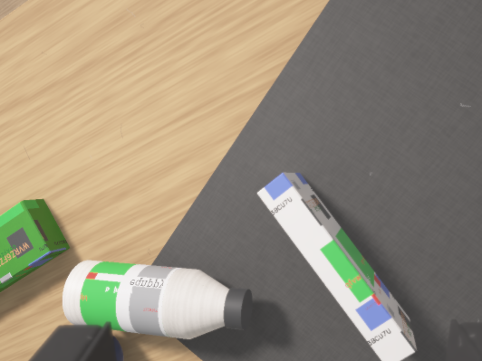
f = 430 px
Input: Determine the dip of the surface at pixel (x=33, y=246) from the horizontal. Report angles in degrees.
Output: 0
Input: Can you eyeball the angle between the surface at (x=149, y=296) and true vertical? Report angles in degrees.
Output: 66
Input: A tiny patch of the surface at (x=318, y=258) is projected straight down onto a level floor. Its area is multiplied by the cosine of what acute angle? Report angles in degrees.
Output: 0
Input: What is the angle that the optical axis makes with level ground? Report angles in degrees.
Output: 72
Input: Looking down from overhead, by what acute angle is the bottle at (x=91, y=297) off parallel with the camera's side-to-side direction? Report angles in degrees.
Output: 2
